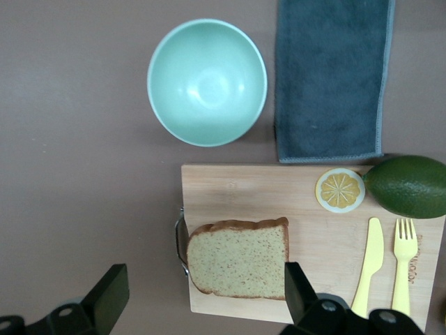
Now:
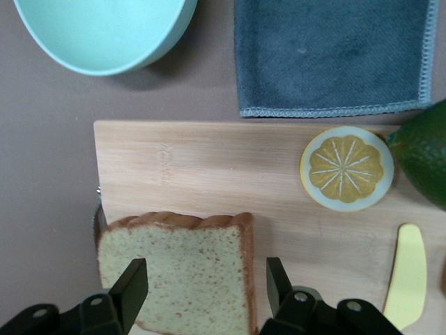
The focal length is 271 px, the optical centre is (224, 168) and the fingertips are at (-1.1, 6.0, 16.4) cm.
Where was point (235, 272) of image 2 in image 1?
[280, 252]
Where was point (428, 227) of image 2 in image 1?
[383, 218]
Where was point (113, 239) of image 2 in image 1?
[199, 240]
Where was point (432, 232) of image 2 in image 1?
[385, 220]
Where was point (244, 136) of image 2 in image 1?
[283, 173]
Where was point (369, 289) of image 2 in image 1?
[354, 254]
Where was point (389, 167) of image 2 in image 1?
[362, 188]
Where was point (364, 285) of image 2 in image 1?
[351, 252]
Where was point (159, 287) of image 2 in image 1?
[231, 266]
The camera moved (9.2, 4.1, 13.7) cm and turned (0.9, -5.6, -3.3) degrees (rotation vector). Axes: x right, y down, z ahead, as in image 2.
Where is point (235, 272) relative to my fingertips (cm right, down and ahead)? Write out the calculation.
Same point in image 1: (280, 252)
Lens distortion: small
Corrected for the turn = (280, 252) rotated by (-0.9, 5.6, 3.3) degrees = (303, 263)
Parallax in x = 303 − 235 = 68 px
Pixels from centre = 303 − 224 = 79 px
Depth = (focal length × move right − pixels from centre × move ahead) / parallax = (271 × 9.2 − 79 × 13.7) / 68 = (2493.2 − 1082.3) / 68 = 1410.9 / 68 = 20.7 cm
Right of the camera = (x − centre x) × depth / focal length = (235 − 224) × 20.7 / 271 = 0.8 cm
Down from the camera = (y − centre y) × depth / focal length = (272 − 168) × 20.7 / 271 = 7.9 cm
From the fingertips = (right, down, depth) − fingertips = (0.8, 7.9, 20.7) − (-1.1, 6.0, 16.4) = (1.9, 1.9, 4.3) cm
Is that point where the fingertips would close? no
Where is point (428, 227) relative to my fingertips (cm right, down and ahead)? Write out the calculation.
Same point in image 1: (383, 218)
Lens distortion: small
Corrected for the turn = (383, 218) rotated by (-0.9, 5.6, 3.3) degrees = (418, 236)
Parallax in x = 418 − 428 = -10 px
Pixels from centre = 418 − 224 = 194 px
Depth = (focal length × move right − pixels from centre × move ahead) / parallax = (271 × 9.2 − 194 × 13.7) / (-10) = (2493.2 − 2657.8) / (-10) = -164.6 / (-10) = 16.5 cm
Right of the camera ≈ 12.6 cm
Down from the camera ≈ 3.7 cm
From the fingertips = (right, down, depth) − fingertips = (12.6, 3.7, 16.5) − (-1.1, 6.0, 16.4) = (13.7, -2.3, 0.1) cm
Is that point where the fingertips would close? no
